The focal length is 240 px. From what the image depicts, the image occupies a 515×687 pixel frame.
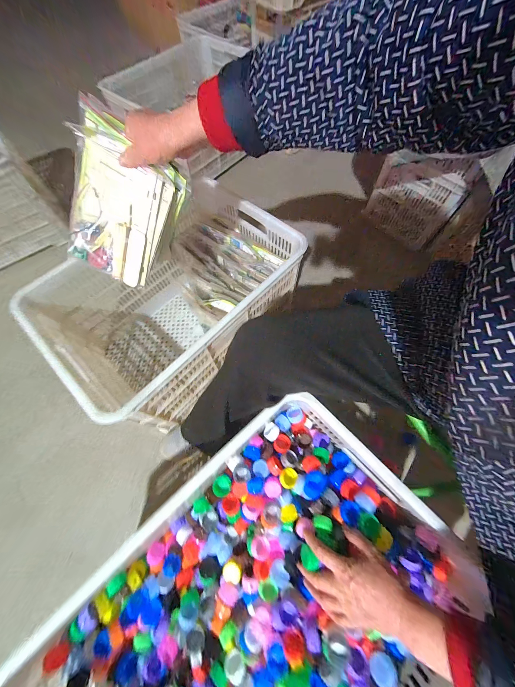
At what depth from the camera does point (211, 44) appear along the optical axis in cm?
104.0

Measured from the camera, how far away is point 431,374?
32.4cm

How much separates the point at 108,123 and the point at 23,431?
0.822 meters

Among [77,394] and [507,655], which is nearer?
[507,655]

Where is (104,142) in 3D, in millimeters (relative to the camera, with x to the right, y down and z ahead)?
(-224, -294, 356)

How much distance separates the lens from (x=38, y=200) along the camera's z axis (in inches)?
34.72

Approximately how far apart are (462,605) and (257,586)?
316mm

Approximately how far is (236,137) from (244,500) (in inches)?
23.34

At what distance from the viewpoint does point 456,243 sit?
835 mm

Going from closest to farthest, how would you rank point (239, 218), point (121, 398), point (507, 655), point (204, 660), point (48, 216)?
point (507, 655) < point (204, 660) < point (121, 398) < point (239, 218) < point (48, 216)

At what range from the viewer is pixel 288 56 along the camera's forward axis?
0.794 ft

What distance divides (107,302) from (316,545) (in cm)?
77.8

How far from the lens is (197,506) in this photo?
0.466 metres

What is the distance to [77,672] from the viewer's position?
15.09 inches

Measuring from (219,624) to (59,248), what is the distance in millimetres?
1294

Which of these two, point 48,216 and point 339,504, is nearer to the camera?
point 339,504

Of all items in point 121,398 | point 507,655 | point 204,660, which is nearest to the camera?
point 507,655

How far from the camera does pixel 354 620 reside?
33.8cm

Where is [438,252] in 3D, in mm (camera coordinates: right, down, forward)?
(654, -328, 876)

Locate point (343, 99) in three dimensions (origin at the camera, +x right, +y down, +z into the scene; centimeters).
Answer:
(9.0, -25.5, 25.3)

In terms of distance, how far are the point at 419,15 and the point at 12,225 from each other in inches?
48.44

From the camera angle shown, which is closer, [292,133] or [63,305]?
[292,133]

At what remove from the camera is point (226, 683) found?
0.391m
